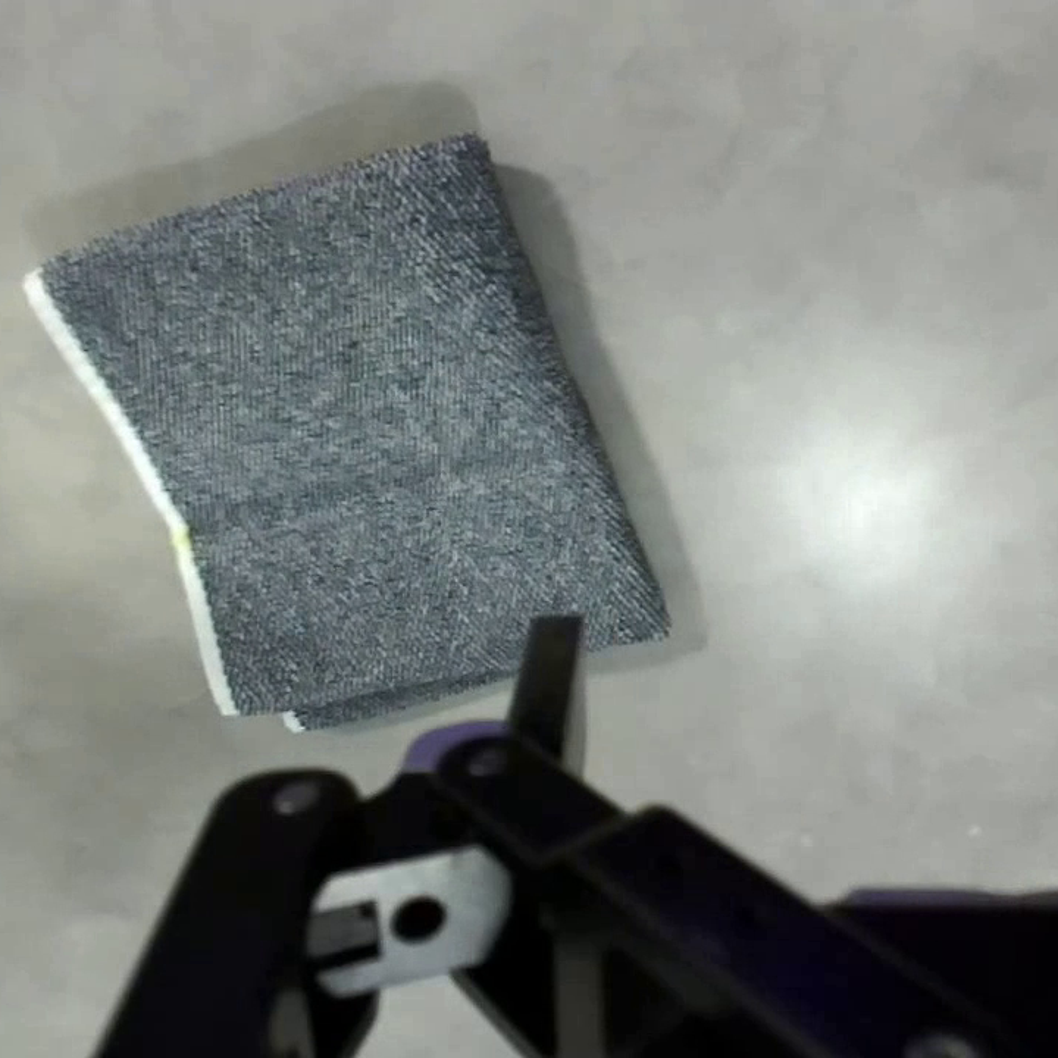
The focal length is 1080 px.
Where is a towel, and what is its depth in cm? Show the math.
Pixel: (346, 441)
Endpoints: (245, 193), (446, 698)
Span in the image = sqrt((446 - 245)^2 + (698 - 193)^2) = 544 px
True span: about 25.3 cm
Depth = focal length * true span / span in the image = 1080 * 25.3 / 544 = 50.2 cm
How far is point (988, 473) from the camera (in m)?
0.53
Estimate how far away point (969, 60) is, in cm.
45.2
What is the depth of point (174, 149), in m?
0.46
